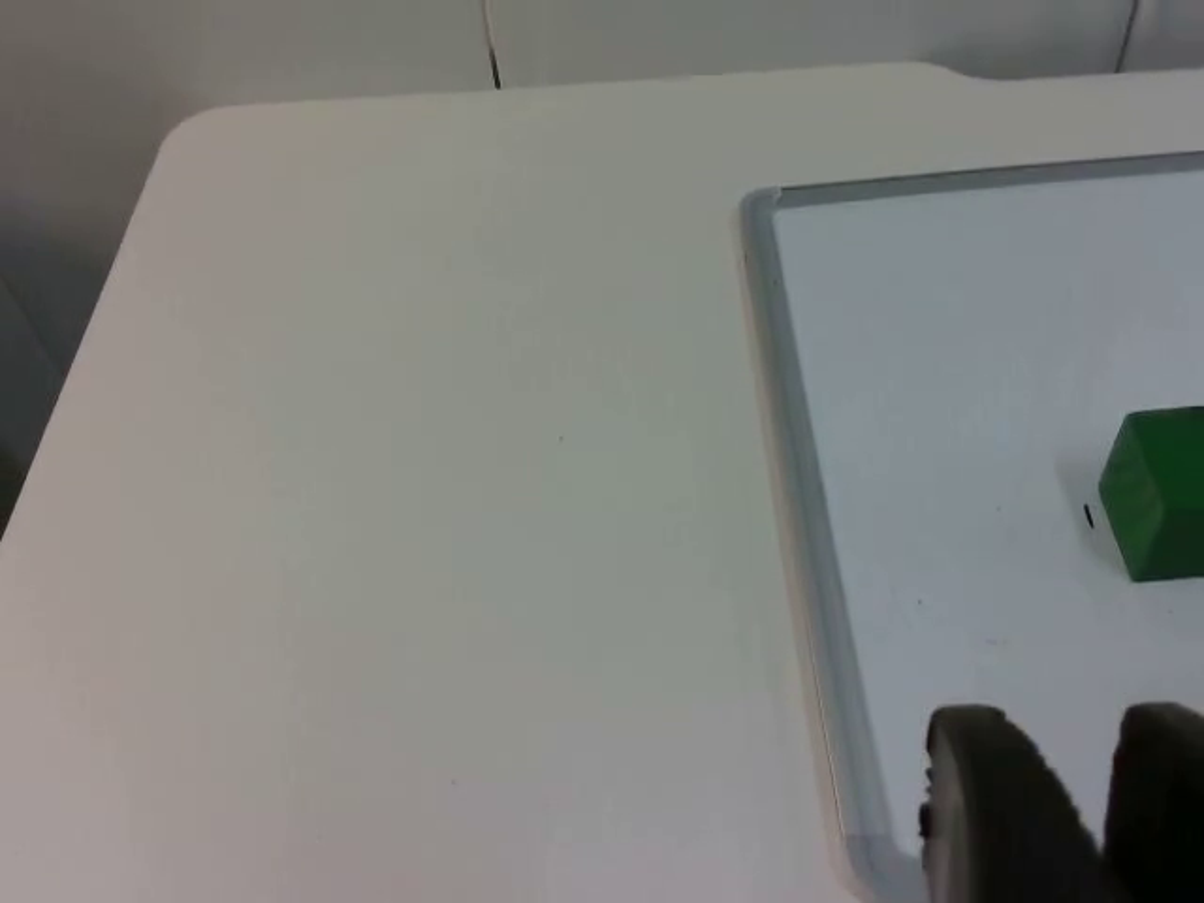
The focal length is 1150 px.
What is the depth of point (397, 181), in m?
0.671
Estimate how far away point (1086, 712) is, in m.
0.431
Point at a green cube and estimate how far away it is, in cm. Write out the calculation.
Position in the image: (1152, 484)
Edges: (1151, 411), (1151, 580)
Size in the image = 580 - 411 = 169 px
Physical size ~ 6.6 cm
Distance from the camera = focal length * physical size / size in the image = 1150 * 6.6 / 169 = 44.9 cm
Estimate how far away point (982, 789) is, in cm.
9.8
